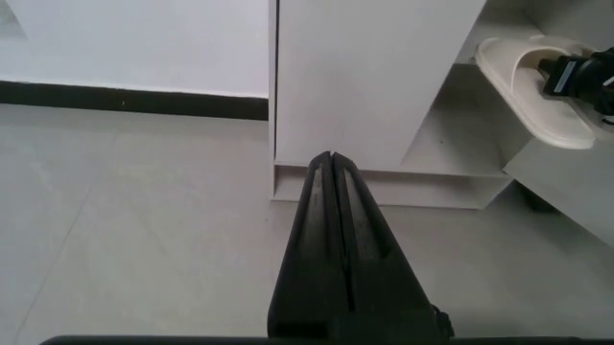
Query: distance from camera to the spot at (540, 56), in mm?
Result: 388
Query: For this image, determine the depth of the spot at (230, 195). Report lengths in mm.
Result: 702
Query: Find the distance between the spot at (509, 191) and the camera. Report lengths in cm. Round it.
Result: 79
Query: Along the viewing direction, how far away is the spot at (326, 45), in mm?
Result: 403
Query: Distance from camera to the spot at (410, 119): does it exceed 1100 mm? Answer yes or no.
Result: no
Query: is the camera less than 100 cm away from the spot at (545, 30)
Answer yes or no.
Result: yes
